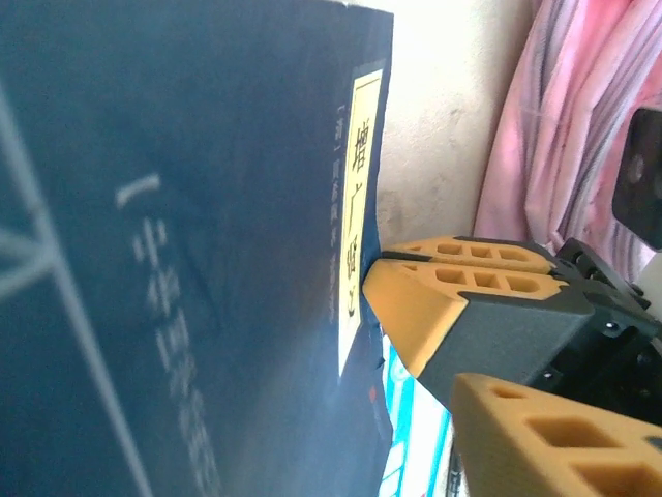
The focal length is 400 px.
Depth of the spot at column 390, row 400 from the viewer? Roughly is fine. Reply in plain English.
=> About 212 millimetres.
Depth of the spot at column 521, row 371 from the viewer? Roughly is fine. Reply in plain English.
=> About 129 millimetres.
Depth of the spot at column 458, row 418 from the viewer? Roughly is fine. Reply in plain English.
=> About 90 millimetres.
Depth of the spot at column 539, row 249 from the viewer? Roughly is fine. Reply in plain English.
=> About 164 millimetres.
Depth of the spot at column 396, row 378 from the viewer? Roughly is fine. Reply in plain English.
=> About 209 millimetres.
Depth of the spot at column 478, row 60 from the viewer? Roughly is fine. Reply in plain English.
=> About 183 millimetres.
